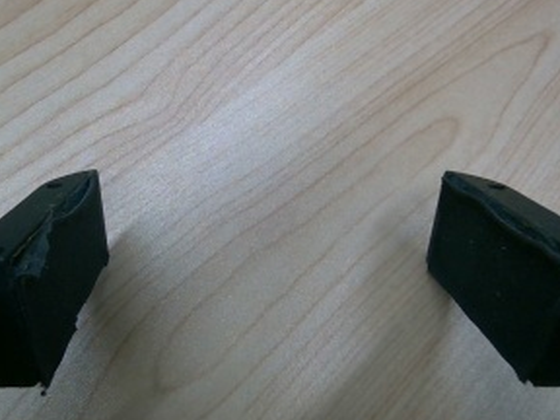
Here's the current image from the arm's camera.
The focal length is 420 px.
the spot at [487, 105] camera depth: 13 cm
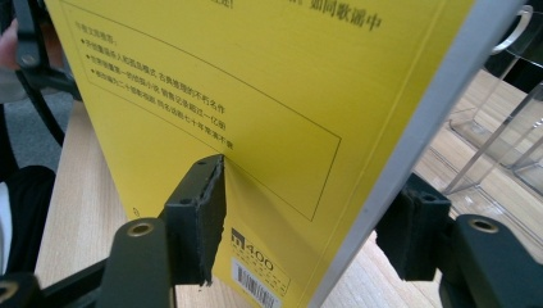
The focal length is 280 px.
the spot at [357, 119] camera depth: 6 cm
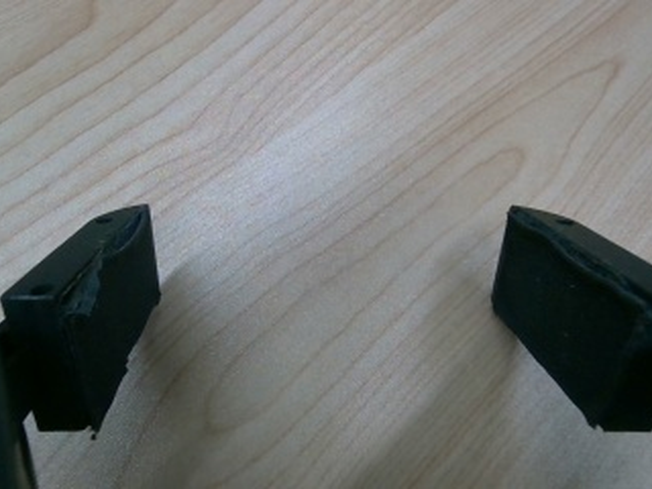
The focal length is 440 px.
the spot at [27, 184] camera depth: 11 cm
